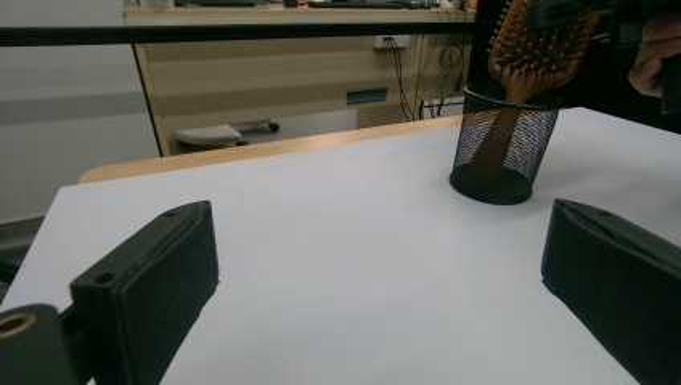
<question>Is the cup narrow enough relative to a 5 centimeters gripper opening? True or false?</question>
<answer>False.</answer>
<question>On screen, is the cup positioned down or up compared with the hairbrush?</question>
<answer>down</answer>
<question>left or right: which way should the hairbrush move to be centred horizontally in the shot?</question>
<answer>left</answer>
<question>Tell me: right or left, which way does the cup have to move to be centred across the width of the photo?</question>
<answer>left</answer>
